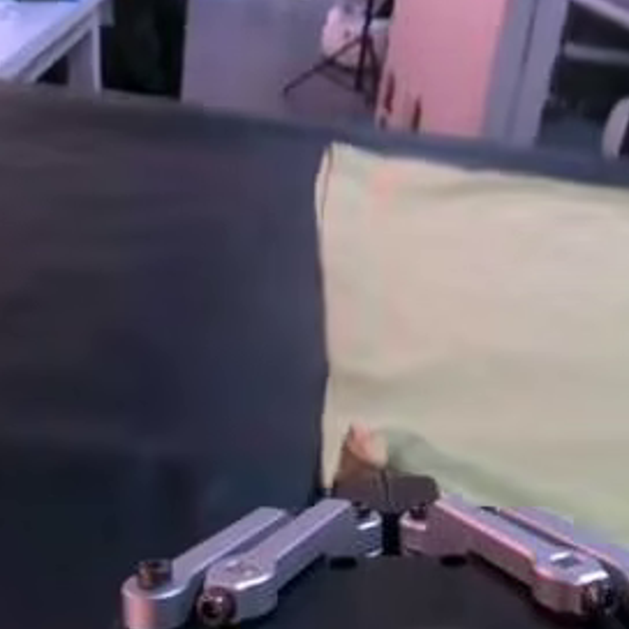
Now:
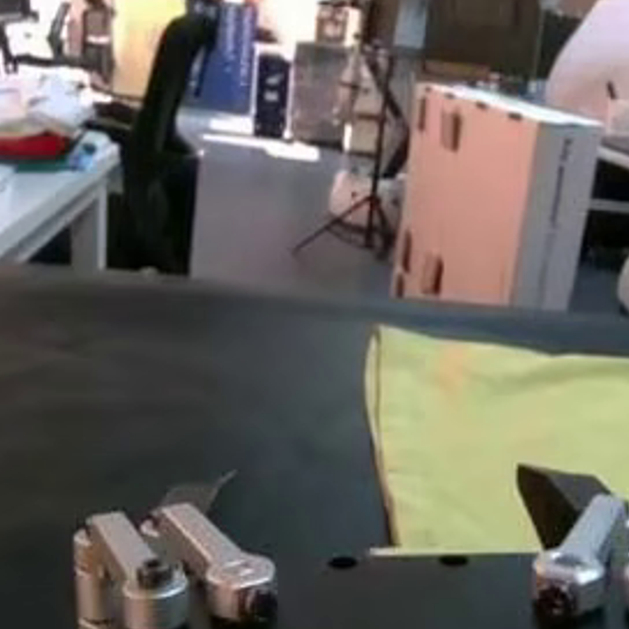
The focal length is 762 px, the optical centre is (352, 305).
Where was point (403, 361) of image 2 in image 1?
[349, 171]
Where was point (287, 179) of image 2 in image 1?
[280, 15]
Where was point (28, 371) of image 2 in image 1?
[50, 167]
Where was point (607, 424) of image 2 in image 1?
[505, 224]
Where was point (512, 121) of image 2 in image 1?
out of view
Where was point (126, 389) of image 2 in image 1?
[127, 183]
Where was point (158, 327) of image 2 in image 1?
[151, 138]
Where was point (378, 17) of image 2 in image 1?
out of view
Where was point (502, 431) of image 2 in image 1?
[420, 224]
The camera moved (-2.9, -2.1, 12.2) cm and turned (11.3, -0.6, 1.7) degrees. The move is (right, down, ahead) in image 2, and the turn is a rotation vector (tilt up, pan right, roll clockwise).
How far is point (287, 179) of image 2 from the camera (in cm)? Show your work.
In image 1: (280, 15)
Lens distortion: small
Corrected for the turn = (280, 15) rotated by (-11.3, 0.6, -1.7) degrees = (286, 179)
Disparity in x = 286 - 287 = -1 px, too small to triangulate
Depth ~ 482.2 cm
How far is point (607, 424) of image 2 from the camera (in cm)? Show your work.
In image 1: (505, 224)
Lens distortion: small
Corrected for the turn = (505, 224) rotated by (-11.3, 0.6, -1.7) degrees = (513, 370)
Disparity in x = 513 - 607 = -94 px
Pixels from centre = 513 - 352 = 161 px
Depth = (focal length * move right - pixels from centre * move ahead) / disparity = (762 * (-2.9) - 161 * 12.2) / (-94) = (-2209.8 - 1964.2) / (-94) = -4174 / (-94) = 44.4 cm
